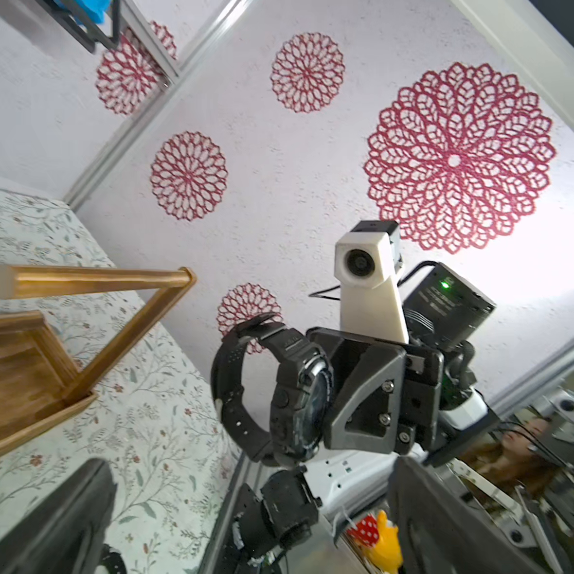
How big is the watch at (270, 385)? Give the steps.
True span ≈ 7.9 cm
Edge pixels: (253, 460), (285, 325)
Span in pixels = √((285 - 253)² + (460 - 325)²) = 139 px
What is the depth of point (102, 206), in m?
0.90
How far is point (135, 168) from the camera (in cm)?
87.1
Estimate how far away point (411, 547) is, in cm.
7.9
